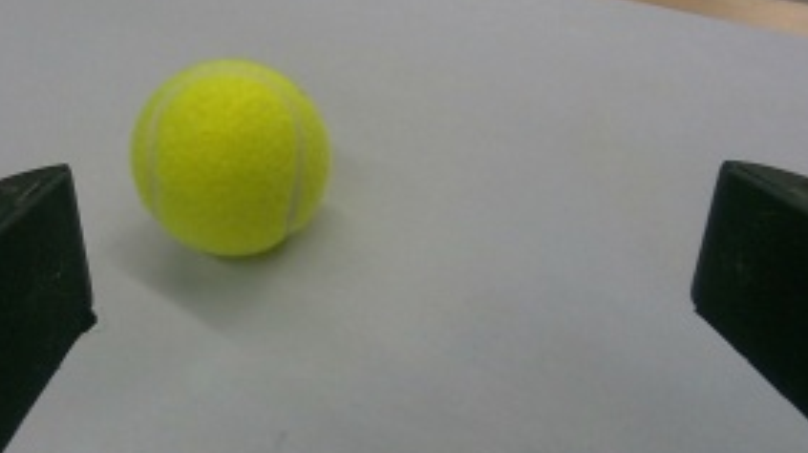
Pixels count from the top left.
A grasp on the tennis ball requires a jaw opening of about 6.3 cm.
